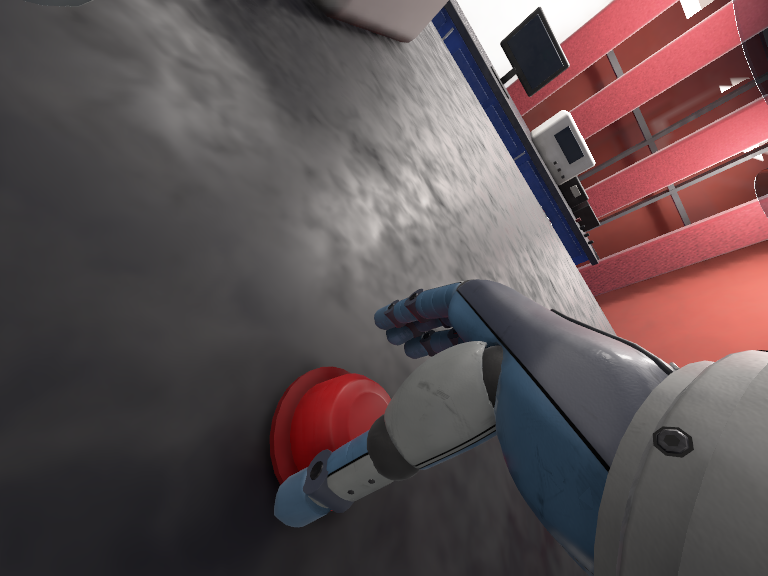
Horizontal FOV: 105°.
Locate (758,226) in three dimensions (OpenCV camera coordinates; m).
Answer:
(4.506, -0.740, 3.586)

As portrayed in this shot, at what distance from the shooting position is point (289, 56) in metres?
0.284

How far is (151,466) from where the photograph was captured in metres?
0.107

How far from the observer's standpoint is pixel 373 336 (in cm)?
21.6

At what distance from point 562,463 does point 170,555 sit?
0.425ft

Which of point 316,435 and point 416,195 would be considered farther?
point 416,195

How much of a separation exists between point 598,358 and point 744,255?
623.4 centimetres

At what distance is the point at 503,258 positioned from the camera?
548 millimetres

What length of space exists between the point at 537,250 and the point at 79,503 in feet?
3.028

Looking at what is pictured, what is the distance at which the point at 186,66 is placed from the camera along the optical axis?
189mm

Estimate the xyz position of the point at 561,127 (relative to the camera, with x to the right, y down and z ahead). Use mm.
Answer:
(1623, -1467, 2725)

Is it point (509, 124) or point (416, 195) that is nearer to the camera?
point (416, 195)

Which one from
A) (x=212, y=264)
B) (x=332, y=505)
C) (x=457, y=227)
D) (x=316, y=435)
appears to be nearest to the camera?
(x=332, y=505)

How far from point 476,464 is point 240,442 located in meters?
0.196

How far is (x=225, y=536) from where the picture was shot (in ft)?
0.373

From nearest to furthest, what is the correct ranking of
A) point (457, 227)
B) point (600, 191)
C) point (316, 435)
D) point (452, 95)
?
point (316, 435) < point (457, 227) < point (452, 95) < point (600, 191)

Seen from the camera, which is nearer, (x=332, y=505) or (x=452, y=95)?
(x=332, y=505)

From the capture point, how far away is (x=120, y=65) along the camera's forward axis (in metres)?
0.158

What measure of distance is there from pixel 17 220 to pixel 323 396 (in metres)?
0.131

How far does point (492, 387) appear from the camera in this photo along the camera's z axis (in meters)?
0.073

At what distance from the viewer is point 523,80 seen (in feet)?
8.904

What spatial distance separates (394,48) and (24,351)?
27.30 inches

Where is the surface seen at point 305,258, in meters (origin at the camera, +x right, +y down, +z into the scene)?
(-0.052, -0.020, 0.198)
